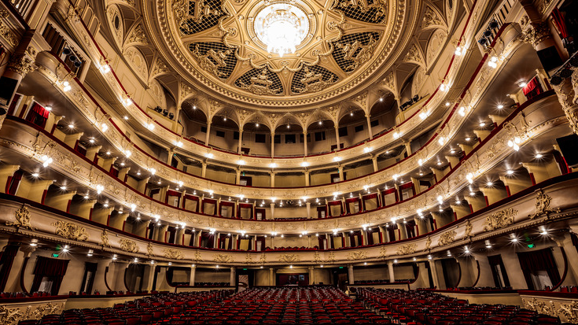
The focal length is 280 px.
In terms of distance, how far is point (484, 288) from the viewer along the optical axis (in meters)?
13.1

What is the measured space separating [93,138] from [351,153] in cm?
2042

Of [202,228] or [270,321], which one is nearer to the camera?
[270,321]

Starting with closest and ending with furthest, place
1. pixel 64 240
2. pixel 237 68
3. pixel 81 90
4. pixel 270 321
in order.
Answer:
pixel 270 321
pixel 64 240
pixel 81 90
pixel 237 68

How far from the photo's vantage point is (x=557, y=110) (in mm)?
8509

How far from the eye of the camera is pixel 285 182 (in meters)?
30.4

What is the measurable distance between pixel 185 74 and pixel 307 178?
14862 mm

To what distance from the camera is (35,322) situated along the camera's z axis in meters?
6.63

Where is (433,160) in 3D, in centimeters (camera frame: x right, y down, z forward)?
(945, -15, 1853)

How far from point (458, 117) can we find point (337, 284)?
55.1 ft

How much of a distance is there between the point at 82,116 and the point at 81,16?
5423mm

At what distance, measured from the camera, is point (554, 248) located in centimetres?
1156

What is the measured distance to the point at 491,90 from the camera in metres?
11.1

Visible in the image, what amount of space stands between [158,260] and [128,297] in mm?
3683

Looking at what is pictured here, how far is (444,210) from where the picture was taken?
1843cm

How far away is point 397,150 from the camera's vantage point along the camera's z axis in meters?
26.0

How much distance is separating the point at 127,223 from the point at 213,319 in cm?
1652

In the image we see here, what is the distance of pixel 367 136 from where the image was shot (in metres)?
30.4

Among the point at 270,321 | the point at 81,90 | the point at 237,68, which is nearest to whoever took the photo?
the point at 270,321

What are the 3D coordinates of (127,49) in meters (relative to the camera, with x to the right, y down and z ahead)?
(-11.71, -8.16, 20.28)

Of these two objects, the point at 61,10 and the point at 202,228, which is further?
the point at 202,228

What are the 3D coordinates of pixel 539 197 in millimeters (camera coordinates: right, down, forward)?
(7732, 1070, 8814)

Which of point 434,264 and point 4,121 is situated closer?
point 4,121
